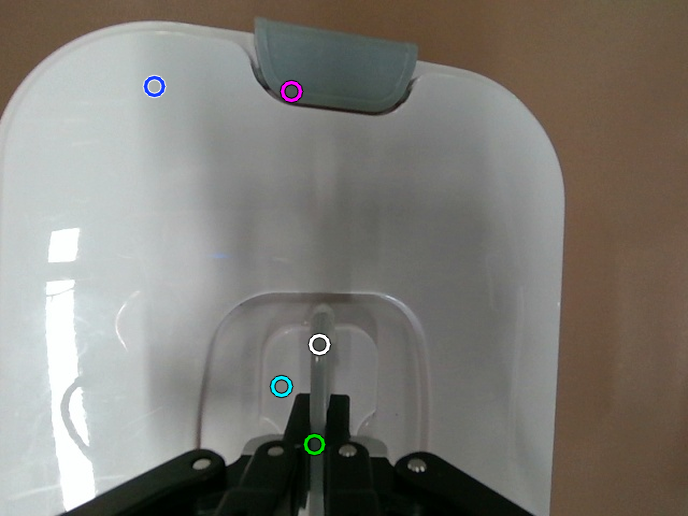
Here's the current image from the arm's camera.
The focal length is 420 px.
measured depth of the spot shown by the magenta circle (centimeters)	18
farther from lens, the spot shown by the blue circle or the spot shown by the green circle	spot shown by the blue circle
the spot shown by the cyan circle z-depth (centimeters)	19
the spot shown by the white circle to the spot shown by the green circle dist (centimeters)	4
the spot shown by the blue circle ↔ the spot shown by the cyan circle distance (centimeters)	14
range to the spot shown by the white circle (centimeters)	18
